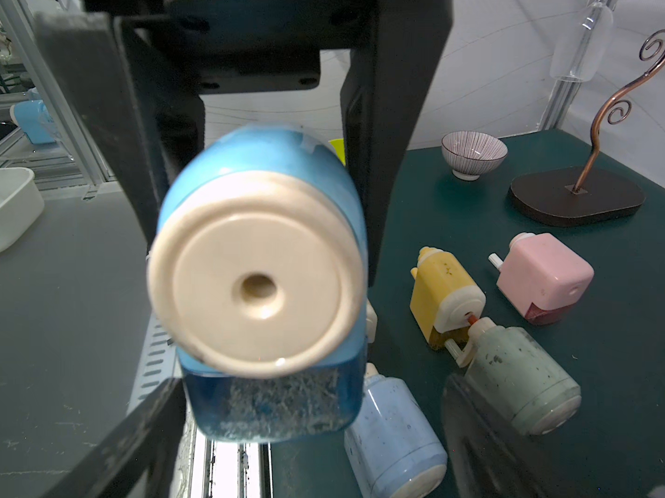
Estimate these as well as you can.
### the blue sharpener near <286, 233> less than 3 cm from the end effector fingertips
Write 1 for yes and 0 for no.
0

